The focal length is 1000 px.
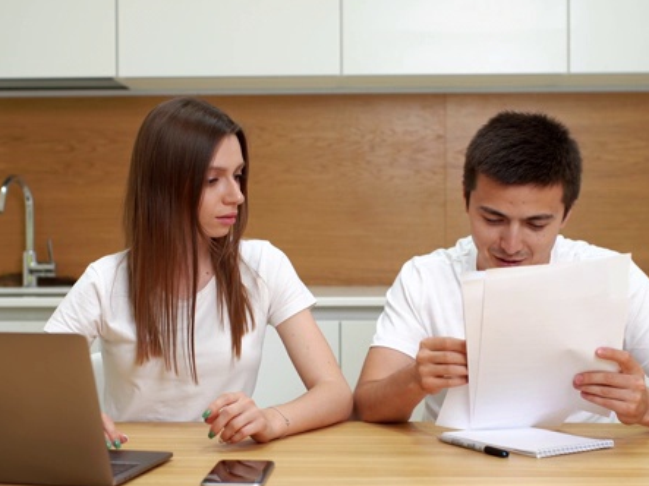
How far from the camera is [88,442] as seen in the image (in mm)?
1111

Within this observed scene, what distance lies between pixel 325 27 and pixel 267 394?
3.91ft

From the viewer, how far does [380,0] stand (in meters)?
2.99

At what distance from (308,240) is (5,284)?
104cm

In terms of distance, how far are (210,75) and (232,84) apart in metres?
0.19

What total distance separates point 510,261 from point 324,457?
62cm

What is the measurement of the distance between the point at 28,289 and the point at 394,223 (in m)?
1.21

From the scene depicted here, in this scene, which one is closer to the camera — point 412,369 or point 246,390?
point 412,369

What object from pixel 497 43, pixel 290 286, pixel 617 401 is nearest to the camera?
pixel 617 401

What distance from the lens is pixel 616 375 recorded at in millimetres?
1379

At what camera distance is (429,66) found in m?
3.00

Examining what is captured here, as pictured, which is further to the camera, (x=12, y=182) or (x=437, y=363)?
(x=12, y=182)

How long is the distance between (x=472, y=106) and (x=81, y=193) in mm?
1351

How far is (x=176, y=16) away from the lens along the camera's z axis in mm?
3013

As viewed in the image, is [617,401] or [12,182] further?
[12,182]

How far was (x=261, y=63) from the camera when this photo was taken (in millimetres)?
3014

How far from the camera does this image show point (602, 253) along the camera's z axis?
195cm

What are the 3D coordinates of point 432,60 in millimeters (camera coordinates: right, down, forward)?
(324, -546, 3004)

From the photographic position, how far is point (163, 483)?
1169 mm

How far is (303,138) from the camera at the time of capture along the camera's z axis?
3373 millimetres

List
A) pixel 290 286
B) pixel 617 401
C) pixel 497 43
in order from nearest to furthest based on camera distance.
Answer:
pixel 617 401 → pixel 290 286 → pixel 497 43

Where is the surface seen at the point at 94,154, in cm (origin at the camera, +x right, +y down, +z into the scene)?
(-78, -30, 338)

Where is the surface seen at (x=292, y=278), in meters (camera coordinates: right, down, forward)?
(-0.06, 0.07, 1.88)
